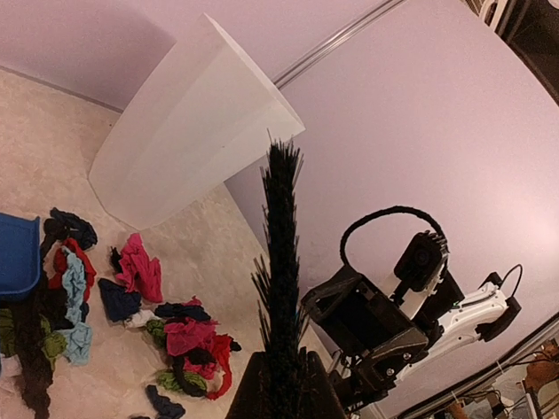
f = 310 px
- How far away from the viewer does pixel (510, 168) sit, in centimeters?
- Pixel (510, 168) sits about 66.5 centimeters away.
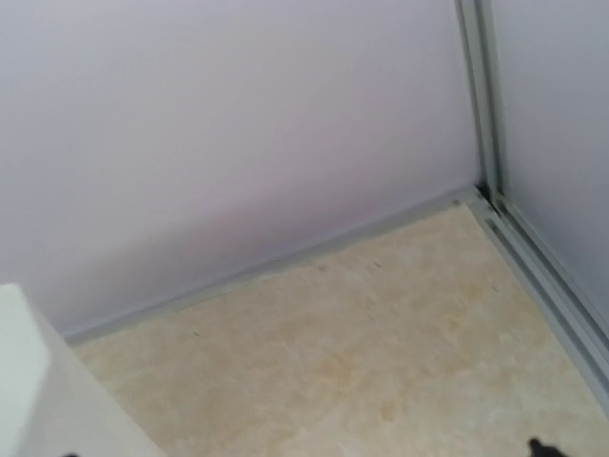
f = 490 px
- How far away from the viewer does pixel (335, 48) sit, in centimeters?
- Pixel (335, 48) sits about 50.3 centimeters away.
